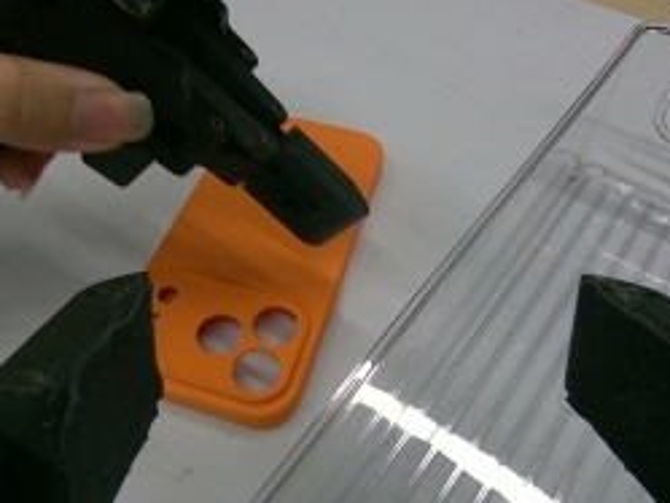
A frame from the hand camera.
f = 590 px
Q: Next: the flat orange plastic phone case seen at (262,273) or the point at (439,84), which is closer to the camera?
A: flat orange plastic phone case seen at (262,273)
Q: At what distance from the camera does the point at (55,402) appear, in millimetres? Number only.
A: 62
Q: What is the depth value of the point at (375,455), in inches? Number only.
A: 7.7
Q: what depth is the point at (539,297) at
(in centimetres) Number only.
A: 24.0
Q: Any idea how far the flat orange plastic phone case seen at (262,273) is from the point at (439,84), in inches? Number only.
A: 6.6
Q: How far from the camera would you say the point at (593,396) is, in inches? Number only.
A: 3.7
